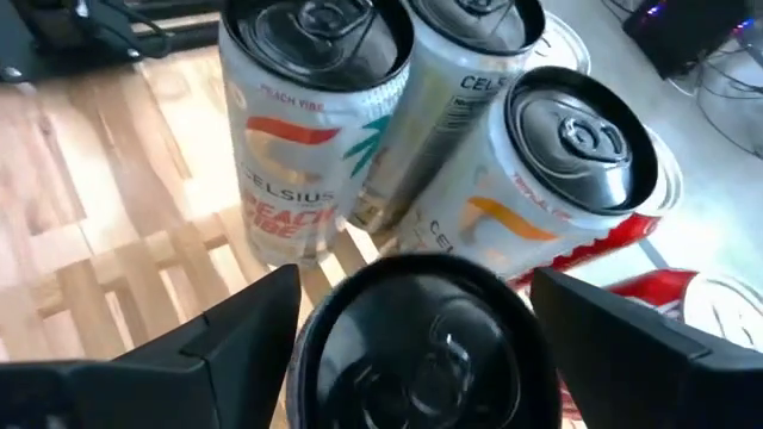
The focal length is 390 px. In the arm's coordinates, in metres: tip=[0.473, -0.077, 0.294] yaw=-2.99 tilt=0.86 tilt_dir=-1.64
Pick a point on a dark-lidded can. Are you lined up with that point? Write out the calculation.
Dark-lidded can: pixel (420, 340)
Going straight down, the gripper lands at: (426, 279)
Offset right in the picture ≈ -0.009 m
Offset up in the picture ≈ -0.020 m
Picture right, in the arm's axes = (cos(yaw), sin(yaw)) = (cos(-2.99), sin(-2.99)) = (-0.989, -0.151)
Picture up, in the arm's axes = (-sin(yaw), cos(yaw)) = (0.151, -0.989)
Move = offset right × picture right + offset up × picture up = -0.009 × (-0.989, -0.151) + (-0.020) × (0.151, -0.989) = (0.006, 0.021) m
Goal = tip + move = (0.473, -0.077) + (0.006, 0.021) = (0.479, -0.056) m
Length of the move = √(0.006² + 0.021²) = 0.022 m
Lined up (within 0.02 m)? 0.022 ≥ 0.02, so no
